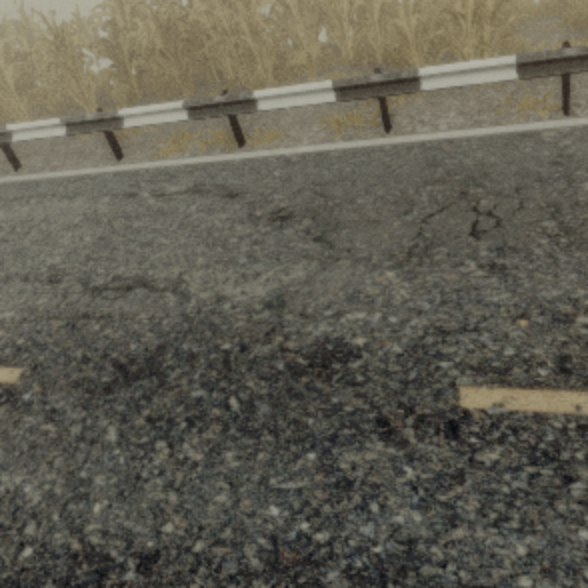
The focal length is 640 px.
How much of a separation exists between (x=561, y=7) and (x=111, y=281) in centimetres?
744

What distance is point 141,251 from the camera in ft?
23.7

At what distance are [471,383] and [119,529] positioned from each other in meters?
2.82

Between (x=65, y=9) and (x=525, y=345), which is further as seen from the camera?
(x=65, y=9)

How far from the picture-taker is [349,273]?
618 cm

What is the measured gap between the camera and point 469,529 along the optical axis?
4427 millimetres

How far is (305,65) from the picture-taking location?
368 inches

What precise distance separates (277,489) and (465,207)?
330 cm

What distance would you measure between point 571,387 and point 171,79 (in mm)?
7642

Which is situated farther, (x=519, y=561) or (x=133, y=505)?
(x=133, y=505)

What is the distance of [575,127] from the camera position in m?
7.03

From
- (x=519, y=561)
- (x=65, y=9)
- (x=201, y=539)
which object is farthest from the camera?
(x=65, y=9)

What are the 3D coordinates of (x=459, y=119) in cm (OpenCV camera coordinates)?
(202, -220, 789)

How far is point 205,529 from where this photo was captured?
481cm

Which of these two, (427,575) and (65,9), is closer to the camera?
(427,575)

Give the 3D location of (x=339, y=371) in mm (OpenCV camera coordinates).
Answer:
(342, 584, 5439)

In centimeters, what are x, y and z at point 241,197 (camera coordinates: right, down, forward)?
(-65, -118, 753)

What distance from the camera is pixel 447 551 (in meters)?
4.37

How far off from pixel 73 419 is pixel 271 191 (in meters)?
3.35

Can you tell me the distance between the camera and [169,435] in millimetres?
5399

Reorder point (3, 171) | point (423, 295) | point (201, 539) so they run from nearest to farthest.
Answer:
point (201, 539)
point (423, 295)
point (3, 171)

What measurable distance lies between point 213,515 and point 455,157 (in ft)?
14.8

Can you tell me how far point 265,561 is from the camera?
4.58 metres
